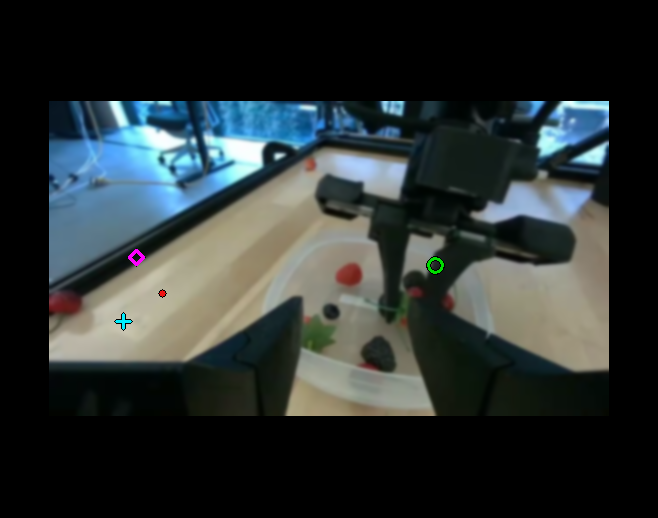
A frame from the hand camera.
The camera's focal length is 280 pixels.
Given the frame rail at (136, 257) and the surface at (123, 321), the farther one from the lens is the frame rail at (136, 257).
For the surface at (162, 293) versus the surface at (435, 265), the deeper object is the surface at (162, 293).
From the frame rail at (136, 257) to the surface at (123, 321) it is 101 mm.
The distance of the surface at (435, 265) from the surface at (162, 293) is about 261 mm.
